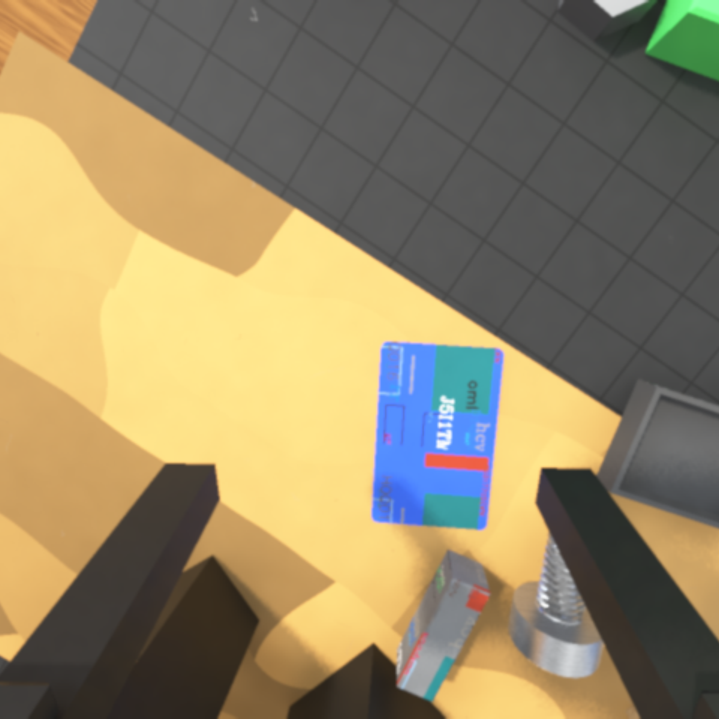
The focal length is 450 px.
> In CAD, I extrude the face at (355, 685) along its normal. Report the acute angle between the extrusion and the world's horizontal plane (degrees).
0
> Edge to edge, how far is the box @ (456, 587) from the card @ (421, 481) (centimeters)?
1.1
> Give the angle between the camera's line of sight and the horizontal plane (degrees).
80
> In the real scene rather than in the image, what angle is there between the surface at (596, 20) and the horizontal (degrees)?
90
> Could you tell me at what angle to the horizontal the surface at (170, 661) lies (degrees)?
90
